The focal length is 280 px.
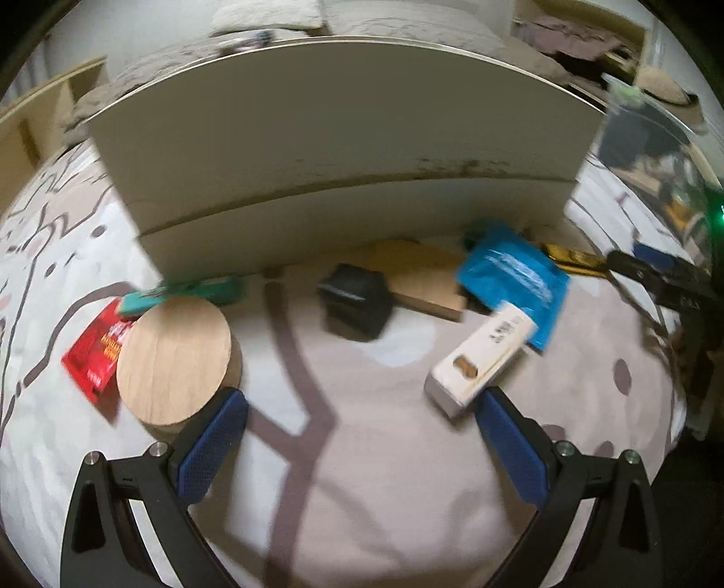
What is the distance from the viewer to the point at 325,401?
110 millimetres

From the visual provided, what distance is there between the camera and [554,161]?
0.133 meters

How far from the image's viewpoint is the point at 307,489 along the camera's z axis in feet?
0.293

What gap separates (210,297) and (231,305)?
0.012m

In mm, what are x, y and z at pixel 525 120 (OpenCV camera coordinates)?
(91, -105, 105)

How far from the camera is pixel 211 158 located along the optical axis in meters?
0.091

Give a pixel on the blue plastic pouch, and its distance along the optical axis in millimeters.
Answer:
(514, 283), 133 millimeters

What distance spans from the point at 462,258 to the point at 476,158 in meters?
0.059

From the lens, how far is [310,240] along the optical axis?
0.145 metres

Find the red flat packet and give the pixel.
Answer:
(97,351)

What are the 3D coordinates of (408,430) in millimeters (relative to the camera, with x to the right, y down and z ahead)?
(20, 49, 103)

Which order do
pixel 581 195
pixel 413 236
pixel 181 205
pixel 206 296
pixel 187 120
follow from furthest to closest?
pixel 581 195
pixel 413 236
pixel 206 296
pixel 181 205
pixel 187 120

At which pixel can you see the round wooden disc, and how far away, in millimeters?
(174, 362), 101 millimeters

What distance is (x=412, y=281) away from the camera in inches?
5.60

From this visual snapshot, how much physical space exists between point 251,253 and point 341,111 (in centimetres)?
8.6

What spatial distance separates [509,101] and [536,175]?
0.067 meters

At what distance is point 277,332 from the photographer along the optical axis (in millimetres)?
129

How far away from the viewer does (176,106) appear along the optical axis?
0.215ft

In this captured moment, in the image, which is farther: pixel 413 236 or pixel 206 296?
pixel 413 236

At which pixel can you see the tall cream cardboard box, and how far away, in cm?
(326, 154), 10.8 cm

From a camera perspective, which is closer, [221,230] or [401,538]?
[401,538]
